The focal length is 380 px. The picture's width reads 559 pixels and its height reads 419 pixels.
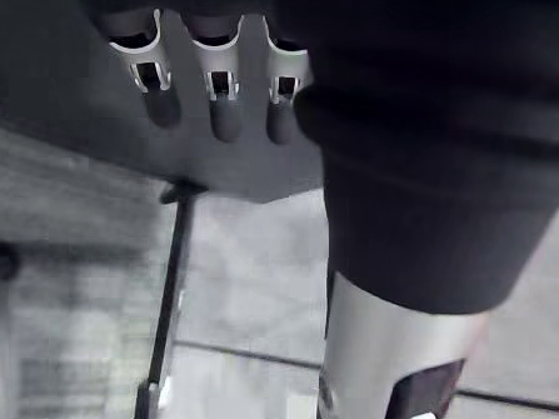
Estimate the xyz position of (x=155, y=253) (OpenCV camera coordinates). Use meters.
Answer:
(-0.238, 0.083, 0.747)

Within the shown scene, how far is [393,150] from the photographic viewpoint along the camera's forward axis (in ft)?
0.196

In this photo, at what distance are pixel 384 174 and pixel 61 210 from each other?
70.8 centimetres

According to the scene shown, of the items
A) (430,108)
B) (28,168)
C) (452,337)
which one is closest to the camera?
(430,108)

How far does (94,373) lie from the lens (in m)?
0.663

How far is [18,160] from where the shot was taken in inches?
24.61

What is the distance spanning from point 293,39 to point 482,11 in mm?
33

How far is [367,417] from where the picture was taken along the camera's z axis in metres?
0.096

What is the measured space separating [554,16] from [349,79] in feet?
0.097

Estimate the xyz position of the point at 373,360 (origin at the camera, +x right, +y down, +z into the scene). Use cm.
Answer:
(2.1, 3.4, 8.6)

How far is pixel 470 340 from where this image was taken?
82 millimetres

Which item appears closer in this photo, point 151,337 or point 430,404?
point 430,404

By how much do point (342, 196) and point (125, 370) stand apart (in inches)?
28.99

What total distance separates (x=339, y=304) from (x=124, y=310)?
2.292ft

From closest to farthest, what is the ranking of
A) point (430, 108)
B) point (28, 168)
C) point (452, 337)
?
point (430, 108)
point (452, 337)
point (28, 168)

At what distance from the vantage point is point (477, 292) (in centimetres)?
7.1

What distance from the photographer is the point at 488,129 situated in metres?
0.054

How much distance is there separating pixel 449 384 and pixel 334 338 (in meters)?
0.028

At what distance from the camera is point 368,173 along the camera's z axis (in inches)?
2.56

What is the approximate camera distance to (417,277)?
0.070 meters

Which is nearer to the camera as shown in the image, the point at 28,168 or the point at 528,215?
the point at 528,215

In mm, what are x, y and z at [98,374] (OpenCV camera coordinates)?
(-302, 275, 667)

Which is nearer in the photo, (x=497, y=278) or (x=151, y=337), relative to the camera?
(x=497, y=278)
